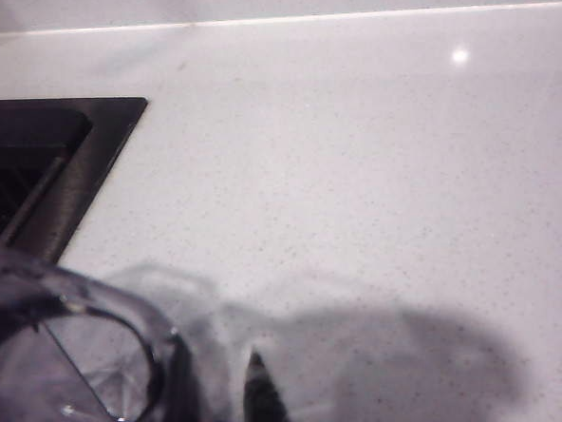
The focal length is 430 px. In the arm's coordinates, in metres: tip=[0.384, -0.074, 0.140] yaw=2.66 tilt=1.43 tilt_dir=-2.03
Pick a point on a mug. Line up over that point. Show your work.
Mug: at (60, 347)
Going straight down, the gripper lands: below the image
Error right in the image ≈ -0.072 m
Error up in the image ≈ 0.034 m
Image right, in the arm's axes = (cos(yaw), sin(yaw)) = (cos(2.66), sin(2.66)) = (-0.886, 0.463)
Image up, in the arm's axes = (-sin(yaw), cos(yaw)) = (-0.463, -0.886)
Move = error right × image right + error up × image up = -0.072 × (-0.886, 0.463) + 0.034 × (-0.463, -0.886) = (0.048, -0.063) m
New position = tip + move = (0.384, -0.074) + (0.048, -0.063) = (0.432, -0.137) m
Length of the move = √(0.048² + (-0.063)²) = 0.079 m
Lined up before the move (within 0.02 m)? 0.079 ≥ 0.02, so no
